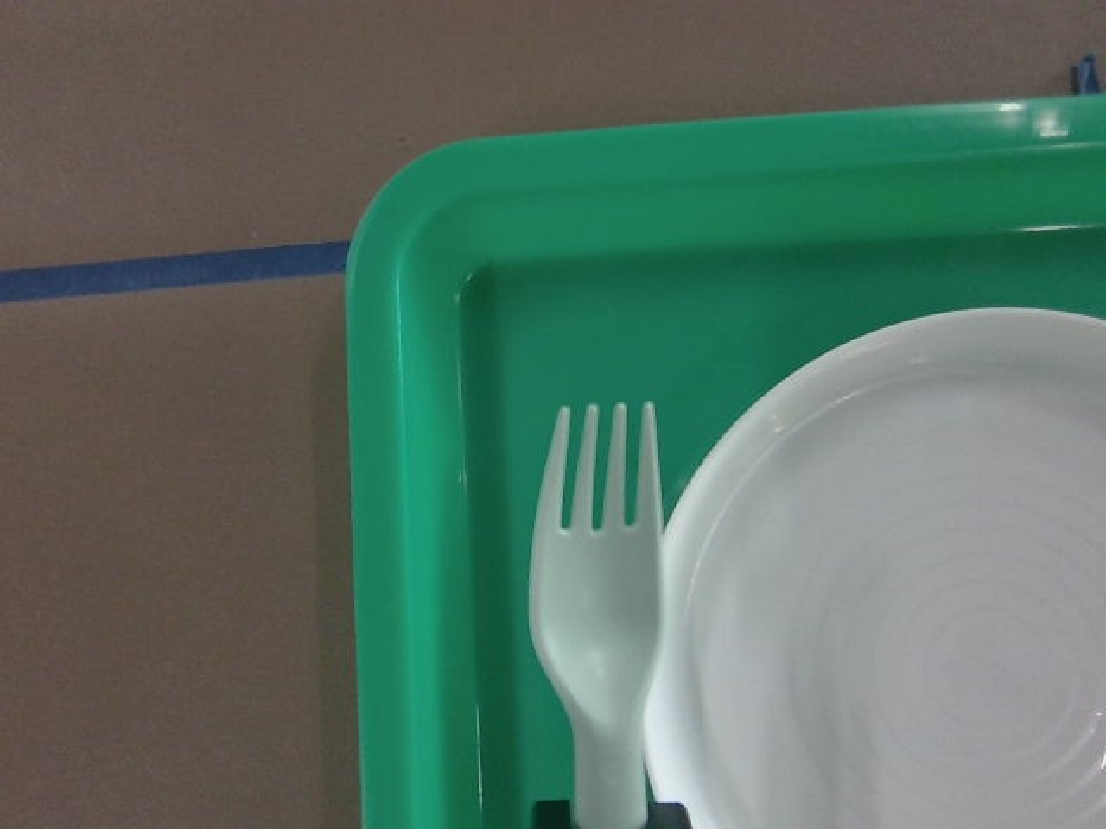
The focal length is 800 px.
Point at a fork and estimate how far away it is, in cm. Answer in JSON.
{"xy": [593, 577], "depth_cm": 14.9}
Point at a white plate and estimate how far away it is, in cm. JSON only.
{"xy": [885, 648], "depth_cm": 21.2}
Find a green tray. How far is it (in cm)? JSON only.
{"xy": [674, 263], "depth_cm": 22.7}
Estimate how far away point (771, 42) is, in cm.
23.5
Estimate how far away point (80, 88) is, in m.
0.248
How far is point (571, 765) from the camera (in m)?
0.218
